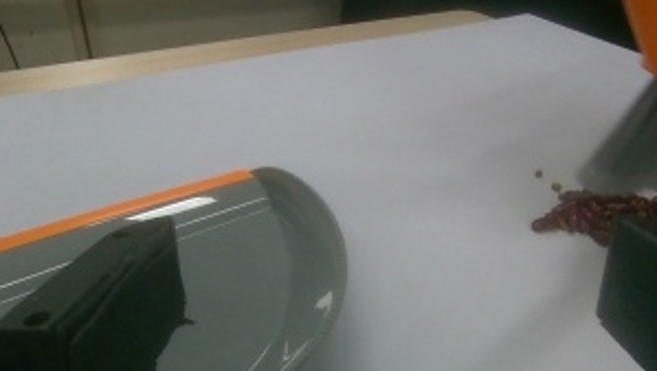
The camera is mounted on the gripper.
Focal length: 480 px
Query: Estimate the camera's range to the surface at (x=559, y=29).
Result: About 605 mm.
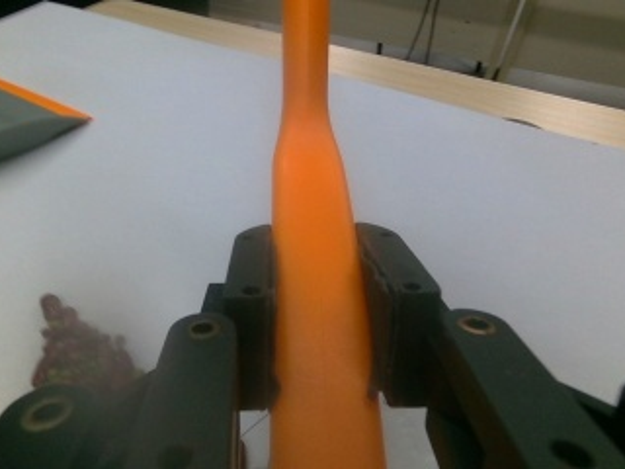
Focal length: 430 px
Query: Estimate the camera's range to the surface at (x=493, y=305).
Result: About 211 mm.
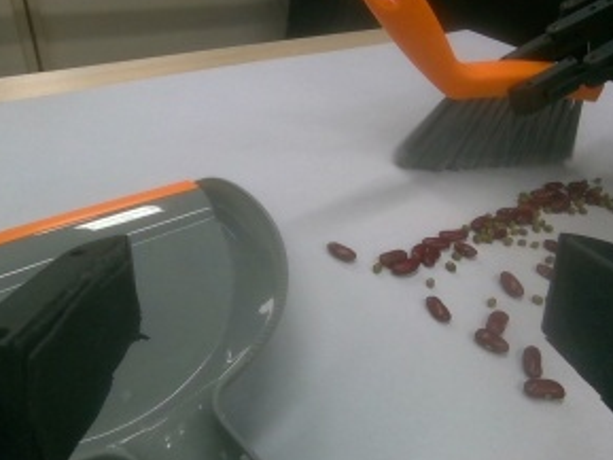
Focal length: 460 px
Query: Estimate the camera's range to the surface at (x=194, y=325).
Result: About 196 mm.
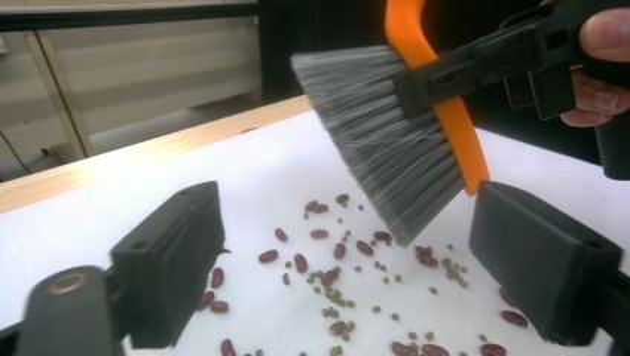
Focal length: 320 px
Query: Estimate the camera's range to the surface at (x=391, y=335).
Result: About 212 mm.
